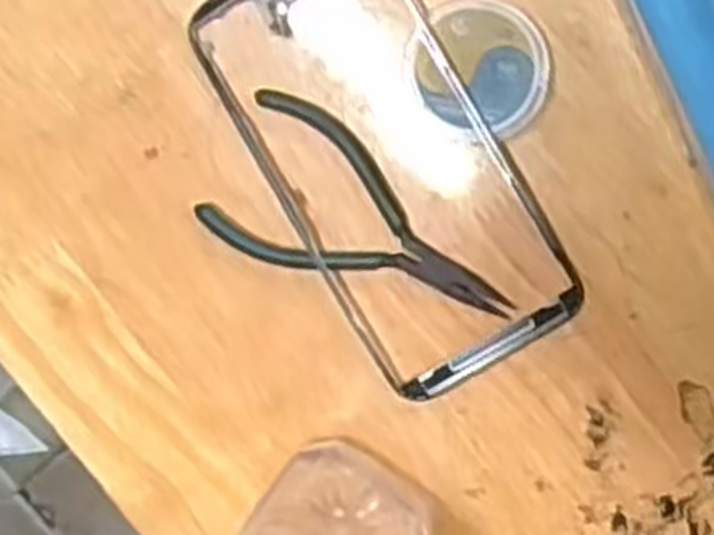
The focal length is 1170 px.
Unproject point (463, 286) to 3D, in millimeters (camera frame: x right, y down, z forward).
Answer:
(38, 6, 412)

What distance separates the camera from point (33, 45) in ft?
1.379

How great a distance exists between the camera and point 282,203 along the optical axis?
1.358 ft

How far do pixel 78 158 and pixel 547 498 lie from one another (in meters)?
0.206

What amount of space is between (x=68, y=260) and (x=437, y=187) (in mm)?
136

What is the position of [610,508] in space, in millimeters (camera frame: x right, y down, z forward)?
(91, 86, 415)

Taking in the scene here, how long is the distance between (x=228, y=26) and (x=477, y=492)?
186mm

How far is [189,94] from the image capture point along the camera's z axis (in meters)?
0.413

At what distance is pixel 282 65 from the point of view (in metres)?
0.405

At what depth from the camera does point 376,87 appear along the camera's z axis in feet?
1.316

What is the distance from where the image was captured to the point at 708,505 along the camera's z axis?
1.344ft

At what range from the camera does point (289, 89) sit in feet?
1.337

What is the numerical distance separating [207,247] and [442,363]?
9.3 centimetres

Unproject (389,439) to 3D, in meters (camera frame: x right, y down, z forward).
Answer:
(0.012, 0.062, 0.424)

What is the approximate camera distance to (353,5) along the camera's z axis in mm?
396

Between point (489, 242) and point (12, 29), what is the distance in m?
0.183

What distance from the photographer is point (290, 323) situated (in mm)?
421

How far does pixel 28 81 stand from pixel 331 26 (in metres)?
0.110
